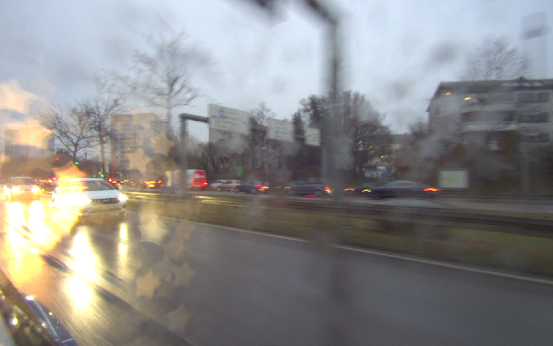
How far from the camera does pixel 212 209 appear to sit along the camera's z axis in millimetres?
12500

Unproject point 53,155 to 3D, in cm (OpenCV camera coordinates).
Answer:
(-2796, -204, 3677)

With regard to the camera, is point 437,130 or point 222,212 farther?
point 437,130

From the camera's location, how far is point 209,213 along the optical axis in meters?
10.6

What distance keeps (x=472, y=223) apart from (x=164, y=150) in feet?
215

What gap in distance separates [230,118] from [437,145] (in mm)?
26015

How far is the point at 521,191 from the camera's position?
25.8m

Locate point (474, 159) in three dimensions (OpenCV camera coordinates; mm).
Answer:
(21539, -1329, 30626)

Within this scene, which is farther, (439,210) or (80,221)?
(80,221)

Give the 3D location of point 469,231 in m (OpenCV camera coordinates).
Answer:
(5.24, 1.54, 7.62)

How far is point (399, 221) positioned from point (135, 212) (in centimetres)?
1047

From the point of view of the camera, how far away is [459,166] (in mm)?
28736

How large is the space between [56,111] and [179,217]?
3592 cm

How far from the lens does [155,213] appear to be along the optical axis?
1169 centimetres

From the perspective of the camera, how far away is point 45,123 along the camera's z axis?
32218 mm

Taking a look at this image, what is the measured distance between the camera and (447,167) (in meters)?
29.3

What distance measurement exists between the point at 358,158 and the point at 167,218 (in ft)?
128

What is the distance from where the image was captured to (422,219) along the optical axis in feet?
19.6

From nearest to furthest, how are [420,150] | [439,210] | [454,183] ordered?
[439,210], [454,183], [420,150]

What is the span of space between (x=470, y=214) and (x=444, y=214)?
44 cm

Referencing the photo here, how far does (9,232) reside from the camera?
27.0 ft

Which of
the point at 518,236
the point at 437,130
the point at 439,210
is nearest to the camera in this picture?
the point at 439,210

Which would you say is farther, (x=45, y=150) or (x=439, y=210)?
(x=45, y=150)
